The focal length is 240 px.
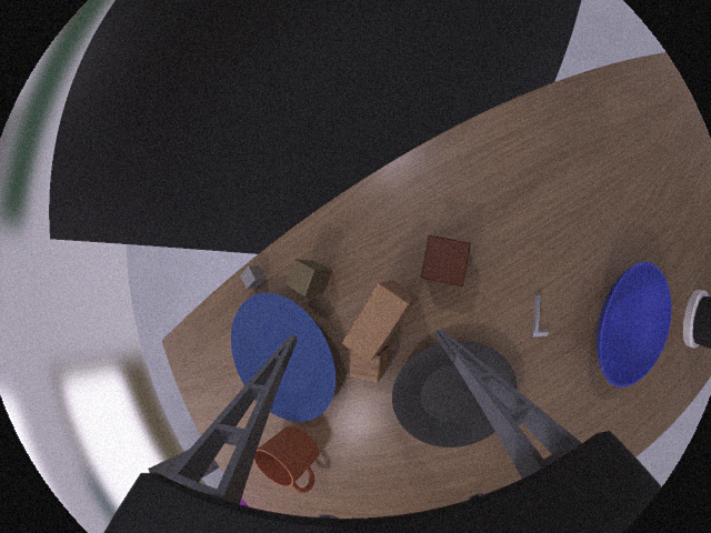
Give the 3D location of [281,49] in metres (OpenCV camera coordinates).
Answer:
(-0.145, -0.425, 0.304)

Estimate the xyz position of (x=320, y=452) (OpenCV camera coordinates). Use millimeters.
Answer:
(-58, 309, 302)

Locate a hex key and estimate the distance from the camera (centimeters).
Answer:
(537, 319), 19.4 centimeters

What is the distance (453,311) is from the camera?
0.781 feet

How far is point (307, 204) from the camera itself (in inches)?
37.49

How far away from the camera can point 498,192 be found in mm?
219

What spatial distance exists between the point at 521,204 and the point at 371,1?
478 millimetres

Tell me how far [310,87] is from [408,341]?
0.56 metres

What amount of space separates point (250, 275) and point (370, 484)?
0.39 meters

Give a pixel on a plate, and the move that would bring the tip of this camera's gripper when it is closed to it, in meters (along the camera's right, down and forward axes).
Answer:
[444,396], offset (0.097, 0.103, 0.075)

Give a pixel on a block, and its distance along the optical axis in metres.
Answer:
(369,369), 0.238 metres

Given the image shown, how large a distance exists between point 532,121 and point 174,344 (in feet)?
2.84

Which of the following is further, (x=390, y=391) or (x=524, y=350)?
(x=390, y=391)

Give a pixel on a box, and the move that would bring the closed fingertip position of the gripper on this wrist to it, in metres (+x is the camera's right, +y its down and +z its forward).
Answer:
(379,319), offset (0.013, -0.002, 0.048)

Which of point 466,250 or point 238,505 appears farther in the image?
point 466,250

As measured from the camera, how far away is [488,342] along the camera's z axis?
22.1 cm

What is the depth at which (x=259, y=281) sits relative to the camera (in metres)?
0.33

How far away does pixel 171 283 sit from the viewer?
200.2cm

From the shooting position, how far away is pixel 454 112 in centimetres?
70.6

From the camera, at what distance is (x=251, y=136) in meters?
0.49

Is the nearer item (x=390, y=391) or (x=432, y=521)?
(x=432, y=521)
